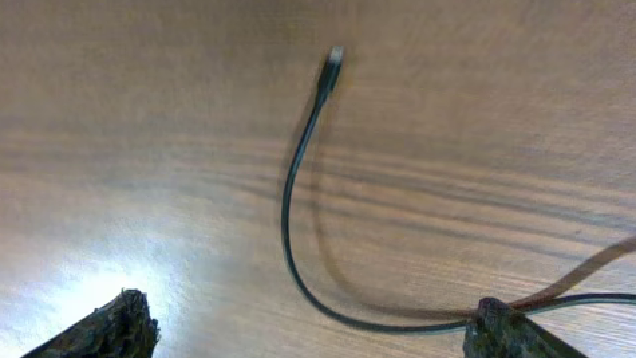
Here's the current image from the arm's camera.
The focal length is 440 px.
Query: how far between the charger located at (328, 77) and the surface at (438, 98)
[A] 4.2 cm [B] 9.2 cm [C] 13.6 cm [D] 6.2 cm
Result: D
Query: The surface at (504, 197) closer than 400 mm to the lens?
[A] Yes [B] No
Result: A
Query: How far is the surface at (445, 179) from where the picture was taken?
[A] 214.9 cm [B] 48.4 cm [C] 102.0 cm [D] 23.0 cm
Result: D
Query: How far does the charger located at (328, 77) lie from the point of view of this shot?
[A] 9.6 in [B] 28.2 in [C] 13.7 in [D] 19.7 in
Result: A
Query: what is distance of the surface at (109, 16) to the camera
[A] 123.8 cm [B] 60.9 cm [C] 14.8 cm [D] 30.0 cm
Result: D
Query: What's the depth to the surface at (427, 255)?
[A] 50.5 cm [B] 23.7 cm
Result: B
